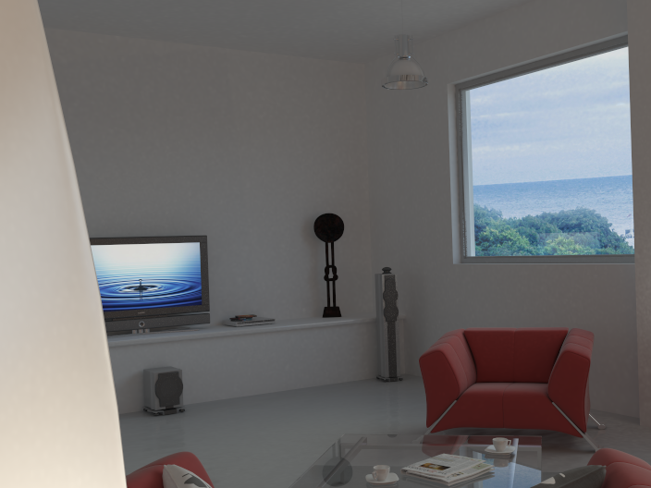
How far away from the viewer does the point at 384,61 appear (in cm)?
910

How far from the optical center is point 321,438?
6043 millimetres

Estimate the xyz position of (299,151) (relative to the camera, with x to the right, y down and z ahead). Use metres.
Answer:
(-0.28, -1.01, 9.00)

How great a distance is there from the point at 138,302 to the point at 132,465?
8.24ft

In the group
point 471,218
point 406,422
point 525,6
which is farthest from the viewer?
point 471,218

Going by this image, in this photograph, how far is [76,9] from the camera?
7.17 m

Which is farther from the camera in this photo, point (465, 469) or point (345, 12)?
point (345, 12)

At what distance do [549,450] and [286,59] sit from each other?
17.3 ft

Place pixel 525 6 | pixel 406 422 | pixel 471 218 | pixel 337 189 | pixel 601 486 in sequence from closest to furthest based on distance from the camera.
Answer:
pixel 601 486, pixel 406 422, pixel 525 6, pixel 471 218, pixel 337 189

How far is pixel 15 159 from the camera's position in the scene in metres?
0.51

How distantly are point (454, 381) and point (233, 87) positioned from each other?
14.5ft

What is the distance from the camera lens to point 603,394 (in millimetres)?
6497

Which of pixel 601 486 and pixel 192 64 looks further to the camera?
pixel 192 64

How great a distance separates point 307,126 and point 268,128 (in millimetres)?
471

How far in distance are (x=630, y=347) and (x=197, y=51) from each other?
16.7 ft

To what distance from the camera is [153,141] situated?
323 inches

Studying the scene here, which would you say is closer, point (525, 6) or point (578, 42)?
point (578, 42)

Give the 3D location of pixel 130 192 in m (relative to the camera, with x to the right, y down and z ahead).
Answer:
(-1.87, -0.49, 8.07)

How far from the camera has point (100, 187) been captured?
7.93 m

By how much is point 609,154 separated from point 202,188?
13.2ft

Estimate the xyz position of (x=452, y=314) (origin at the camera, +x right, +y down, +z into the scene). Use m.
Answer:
(1.28, 0.71, 8.16)

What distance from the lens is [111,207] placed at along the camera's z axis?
26.2ft

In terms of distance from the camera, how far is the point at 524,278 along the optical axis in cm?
725
